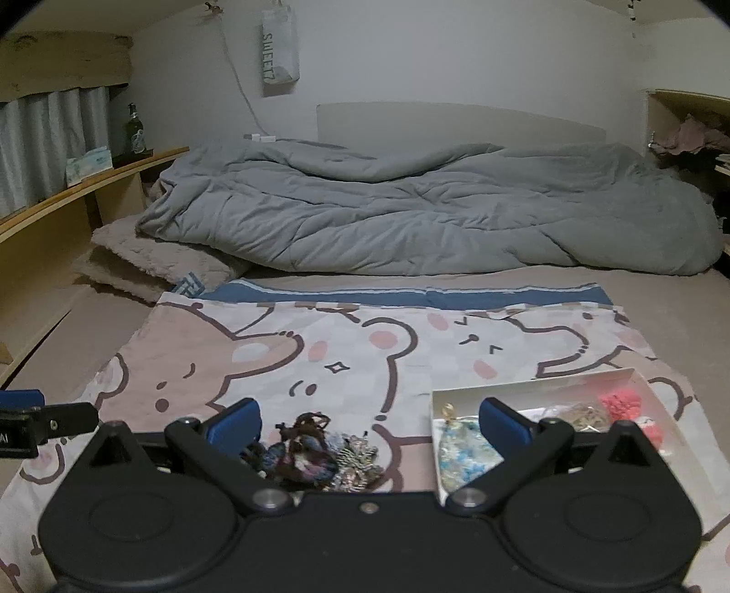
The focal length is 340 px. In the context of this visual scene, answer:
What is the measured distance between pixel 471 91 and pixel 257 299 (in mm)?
1058

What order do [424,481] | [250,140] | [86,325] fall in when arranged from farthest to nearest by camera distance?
[250,140]
[86,325]
[424,481]

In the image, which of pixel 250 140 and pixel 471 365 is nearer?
pixel 471 365

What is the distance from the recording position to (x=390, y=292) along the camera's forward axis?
69.6 cm

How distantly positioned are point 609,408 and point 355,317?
435 millimetres

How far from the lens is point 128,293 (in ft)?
2.381

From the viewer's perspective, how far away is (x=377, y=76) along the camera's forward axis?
100.7cm

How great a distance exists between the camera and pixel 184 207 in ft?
2.246

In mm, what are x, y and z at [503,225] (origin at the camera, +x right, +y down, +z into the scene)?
(322, -225, 773)

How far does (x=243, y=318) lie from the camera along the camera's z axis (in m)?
0.613

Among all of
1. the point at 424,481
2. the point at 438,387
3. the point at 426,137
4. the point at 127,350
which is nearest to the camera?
the point at 424,481

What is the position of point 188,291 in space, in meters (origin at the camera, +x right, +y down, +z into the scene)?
(-0.410, -0.056, 0.675)

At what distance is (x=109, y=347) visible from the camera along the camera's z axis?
1.830ft

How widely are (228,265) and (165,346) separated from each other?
313mm

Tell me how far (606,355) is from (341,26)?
4.268ft

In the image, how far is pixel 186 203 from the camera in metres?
0.686

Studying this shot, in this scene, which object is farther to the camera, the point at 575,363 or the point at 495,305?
the point at 495,305

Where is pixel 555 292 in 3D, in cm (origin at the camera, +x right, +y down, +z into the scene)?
(39.4, -5.2, 65.4)

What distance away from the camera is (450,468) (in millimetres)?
325

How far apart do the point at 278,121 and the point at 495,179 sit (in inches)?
32.35

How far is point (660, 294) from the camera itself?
637mm

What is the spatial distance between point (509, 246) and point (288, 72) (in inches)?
36.86

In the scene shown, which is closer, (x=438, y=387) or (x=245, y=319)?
(x=438, y=387)
